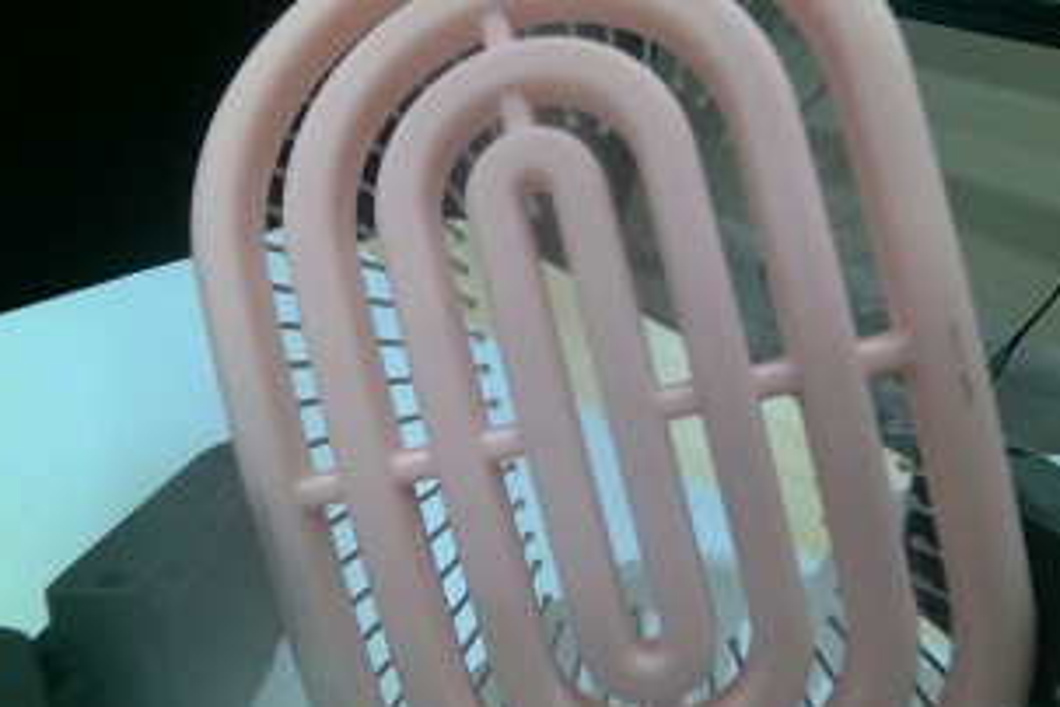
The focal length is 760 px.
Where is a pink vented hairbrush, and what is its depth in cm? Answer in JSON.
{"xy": [568, 691], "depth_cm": 7.5}
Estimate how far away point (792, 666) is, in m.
0.07
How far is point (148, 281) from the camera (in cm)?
37.7
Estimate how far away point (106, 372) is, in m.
0.32
